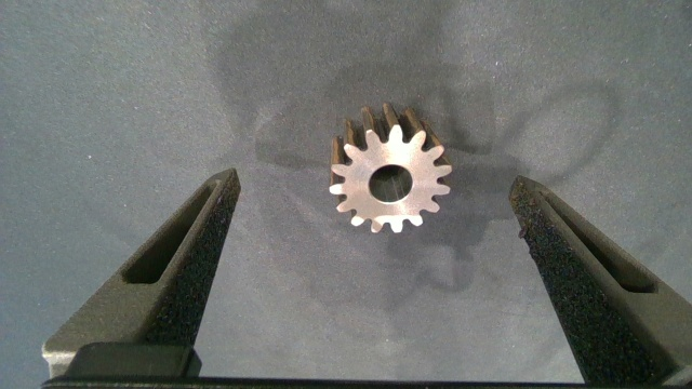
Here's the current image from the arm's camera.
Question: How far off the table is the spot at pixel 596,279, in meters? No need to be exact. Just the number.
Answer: 0.07

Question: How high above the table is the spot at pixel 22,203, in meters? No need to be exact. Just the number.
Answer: 0.00

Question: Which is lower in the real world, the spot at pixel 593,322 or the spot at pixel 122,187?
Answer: spot at pixel 122,187

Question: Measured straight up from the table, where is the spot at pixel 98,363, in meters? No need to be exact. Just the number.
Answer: 0.09

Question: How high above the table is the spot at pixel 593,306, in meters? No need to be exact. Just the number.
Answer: 0.08

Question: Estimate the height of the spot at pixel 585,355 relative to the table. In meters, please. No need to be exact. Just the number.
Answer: 0.08

